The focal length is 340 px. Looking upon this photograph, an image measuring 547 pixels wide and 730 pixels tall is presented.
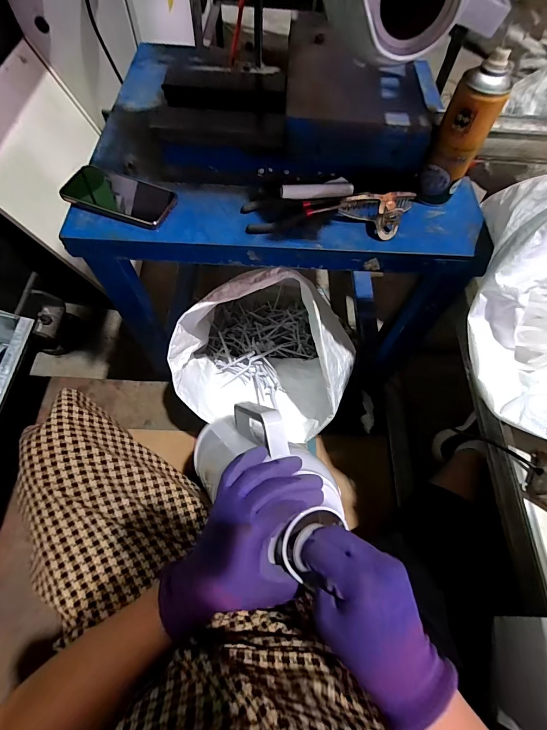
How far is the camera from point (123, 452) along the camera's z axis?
499mm

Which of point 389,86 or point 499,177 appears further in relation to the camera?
point 499,177

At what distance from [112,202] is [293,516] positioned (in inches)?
101.06

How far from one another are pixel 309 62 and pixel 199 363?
1.912 feet

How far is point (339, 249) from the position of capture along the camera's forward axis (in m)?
0.497

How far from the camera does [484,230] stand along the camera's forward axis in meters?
0.530

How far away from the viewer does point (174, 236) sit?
49.5 cm

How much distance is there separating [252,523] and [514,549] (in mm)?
366

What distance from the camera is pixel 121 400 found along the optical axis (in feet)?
3.042

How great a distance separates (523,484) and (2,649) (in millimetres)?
1027

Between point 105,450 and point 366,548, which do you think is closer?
point 366,548

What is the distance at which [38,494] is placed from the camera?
0.426 metres

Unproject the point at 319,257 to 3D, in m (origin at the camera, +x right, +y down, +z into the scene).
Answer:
(0.071, -0.163, 0.512)

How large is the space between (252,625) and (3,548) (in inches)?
27.90

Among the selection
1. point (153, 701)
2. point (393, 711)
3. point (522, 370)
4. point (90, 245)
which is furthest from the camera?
point (90, 245)

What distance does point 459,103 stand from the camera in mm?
432

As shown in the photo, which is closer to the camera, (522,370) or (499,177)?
(522,370)

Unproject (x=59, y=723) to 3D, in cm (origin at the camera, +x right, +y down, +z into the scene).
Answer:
(-17.3, 29.0, 27.3)

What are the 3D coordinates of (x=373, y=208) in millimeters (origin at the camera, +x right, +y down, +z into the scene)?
(149, -234, 502)

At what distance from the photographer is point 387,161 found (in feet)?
1.618

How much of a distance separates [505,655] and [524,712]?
0.051 meters

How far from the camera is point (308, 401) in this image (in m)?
0.820

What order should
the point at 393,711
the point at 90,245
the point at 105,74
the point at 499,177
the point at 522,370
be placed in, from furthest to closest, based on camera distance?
the point at 105,74 > the point at 499,177 > the point at 90,245 > the point at 522,370 > the point at 393,711
